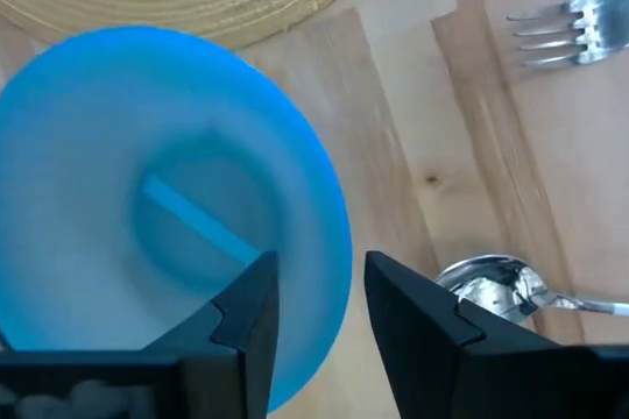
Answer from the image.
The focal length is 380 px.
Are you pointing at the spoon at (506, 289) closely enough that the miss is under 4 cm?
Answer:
Nope.
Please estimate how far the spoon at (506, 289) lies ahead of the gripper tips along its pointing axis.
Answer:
About 6.2 cm.
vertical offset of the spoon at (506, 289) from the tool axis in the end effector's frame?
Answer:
Down: 4.6 cm.
